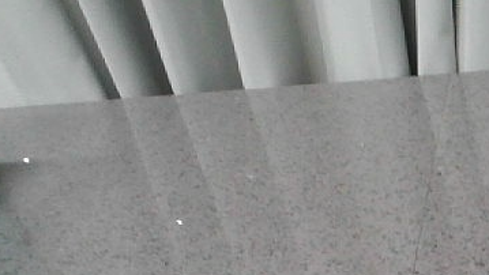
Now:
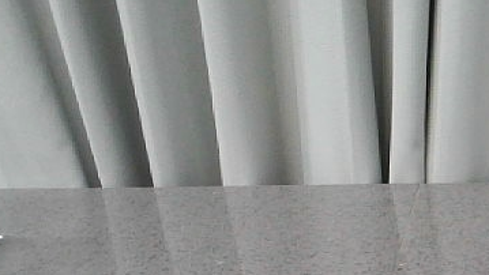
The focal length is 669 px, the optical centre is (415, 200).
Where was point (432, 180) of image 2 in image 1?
[464, 68]
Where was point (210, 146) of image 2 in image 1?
[226, 46]
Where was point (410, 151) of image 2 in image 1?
[439, 39]
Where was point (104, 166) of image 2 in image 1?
[119, 76]
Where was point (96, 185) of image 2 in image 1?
[115, 97]
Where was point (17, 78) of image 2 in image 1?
out of view
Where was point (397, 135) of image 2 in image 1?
[424, 22]
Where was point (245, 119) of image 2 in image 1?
[260, 15]
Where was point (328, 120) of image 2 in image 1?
[349, 10]
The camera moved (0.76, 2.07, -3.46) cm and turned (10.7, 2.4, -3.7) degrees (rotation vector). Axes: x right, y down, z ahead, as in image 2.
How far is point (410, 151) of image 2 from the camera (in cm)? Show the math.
Same point in image 1: (439, 39)
Lens distortion: small
Corrected for the turn = (439, 39) rotated by (-10.7, -2.4, 3.7) degrees = (417, 168)
Shift in y = 168 - 151 = 17 px
Pixels from centre = 168 - 200 = -32 px
Depth = (focal length · move down - pixels from centre · move ahead) / shift = (669 · 2.07 - (-32) · (-3.46)) / 17 = (1384.83 - 110.72) / 17 = 1274.11 / 17 = 74.9 cm
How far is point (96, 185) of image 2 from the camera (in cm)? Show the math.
Same point in image 1: (115, 97)
Lens distortion: small
Corrected for the turn = (115, 97) rotated by (-10.7, -2.4, 3.7) degrees = (88, 202)
Shift in y = 202 - 185 = 17 px
Pixels from centre = 202 - 200 = 2 px
Depth = (focal length · move down - pixels from centre · move ahead) / shift = (669 · 2.07 - 2 · (-3.46)) / 17 = (1384.83 - (-6.92)) / 17 = 1391.75 / 17 = 81.9 cm
